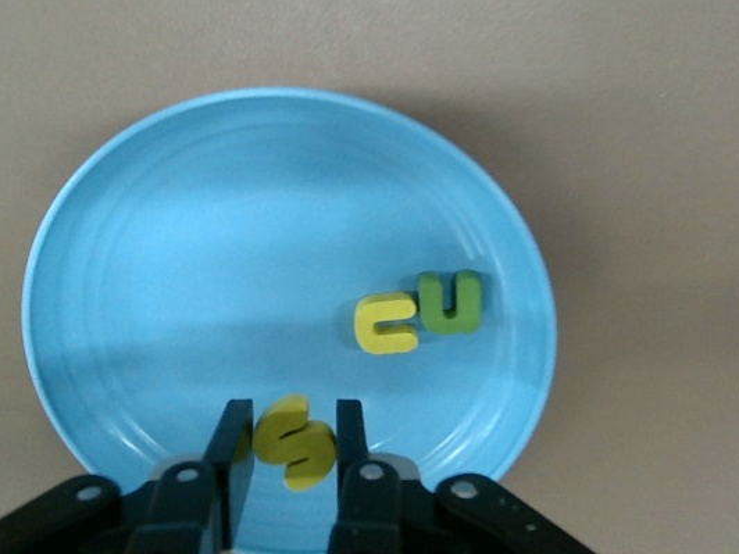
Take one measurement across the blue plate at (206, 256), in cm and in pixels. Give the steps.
Real span ~ 18.7 cm
Opposite edges: (23, 291), (547, 284)
Span in pixels = sqrt((547 - 23)**2 + (291 - 284)**2) = 524 px
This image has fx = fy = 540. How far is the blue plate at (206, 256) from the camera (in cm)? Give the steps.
Distance from the camera = focal length * real span / span in pixels = 540 * 18.7 / 524 = 19.3 cm
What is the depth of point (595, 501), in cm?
24.6
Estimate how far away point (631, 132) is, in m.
0.197
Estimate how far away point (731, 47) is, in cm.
18.7
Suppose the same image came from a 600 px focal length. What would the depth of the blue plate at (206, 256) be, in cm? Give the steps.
Distance from the camera = focal length * real span / span in pixels = 600 * 18.7 / 524 = 21.4 cm
